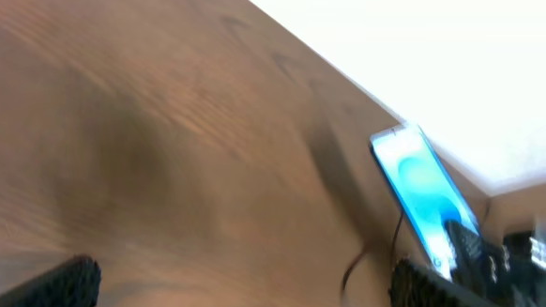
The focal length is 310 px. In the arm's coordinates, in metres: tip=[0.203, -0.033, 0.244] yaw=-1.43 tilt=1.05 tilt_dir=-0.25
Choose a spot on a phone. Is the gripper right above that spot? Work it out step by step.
Phone: at (424, 200)
Where the gripper would land: (95, 303)
Gap right in the picture ≈ 0.292 m
Gap up in the picture ≈ 0.111 m
Picture right, in the arm's axes = (cos(yaw), sin(yaw)) = (cos(-1.43), sin(-1.43)) = (0.140, -0.990)
Picture up, in the arm's axes = (-sin(yaw), cos(yaw)) = (0.990, 0.140)
Move = gap right · picture right + gap up · picture up = 0.292 · (0.140, -0.990) + 0.111 · (0.990, 0.140) = (0.151, -0.274) m
New position = tip + move = (0.203, -0.033) + (0.151, -0.274) = (0.354, -0.307) m
Length of the move = √(0.151² + (-0.274)²) = 0.313 m
Lined up (within 0.02 m)? 0.313 ≥ 0.02, so no
